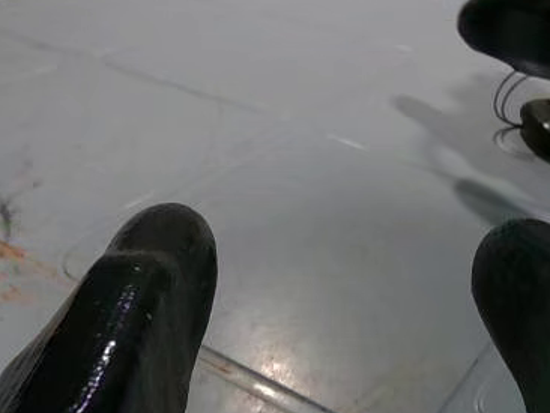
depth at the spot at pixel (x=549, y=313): 8 cm.
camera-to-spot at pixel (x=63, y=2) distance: 36 cm.
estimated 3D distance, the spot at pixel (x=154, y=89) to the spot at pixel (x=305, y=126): 7 cm.
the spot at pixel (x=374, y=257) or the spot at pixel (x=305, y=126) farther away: The spot at pixel (x=305, y=126).
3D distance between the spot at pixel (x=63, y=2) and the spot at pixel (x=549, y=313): 35 cm.
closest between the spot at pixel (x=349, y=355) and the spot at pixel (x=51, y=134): The spot at pixel (x=349, y=355).
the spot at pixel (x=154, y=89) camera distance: 27 cm.
